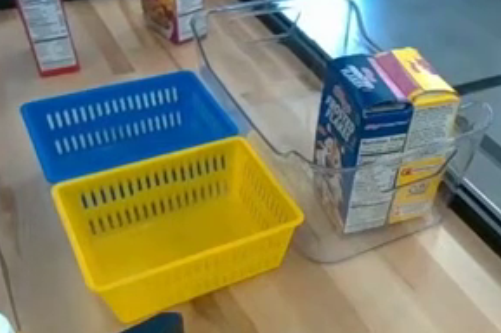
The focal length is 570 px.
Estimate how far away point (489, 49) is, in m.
2.638
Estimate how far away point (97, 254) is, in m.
0.436
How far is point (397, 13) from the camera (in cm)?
285.6
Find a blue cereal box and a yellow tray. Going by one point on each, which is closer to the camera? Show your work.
Blue cereal box: pixel (366, 111), depth ~ 38.6 cm
Yellow tray: pixel (182, 219), depth ~ 46.8 cm
Comparison: 38.6 < 46.8
Closer: blue cereal box
